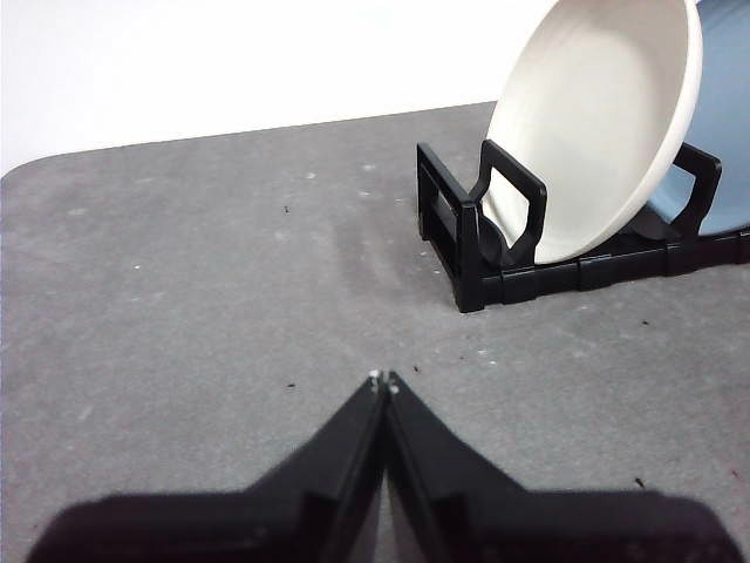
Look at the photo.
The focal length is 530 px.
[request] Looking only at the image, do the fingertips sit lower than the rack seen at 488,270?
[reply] yes
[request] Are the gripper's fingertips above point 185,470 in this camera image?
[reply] yes
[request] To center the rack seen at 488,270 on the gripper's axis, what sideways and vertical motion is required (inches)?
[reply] 3 inches right, then 2 inches down
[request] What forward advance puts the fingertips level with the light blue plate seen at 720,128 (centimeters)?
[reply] 30 centimeters
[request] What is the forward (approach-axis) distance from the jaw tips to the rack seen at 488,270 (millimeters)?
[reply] 224 millimeters
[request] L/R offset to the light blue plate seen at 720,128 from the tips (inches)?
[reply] 10 inches right
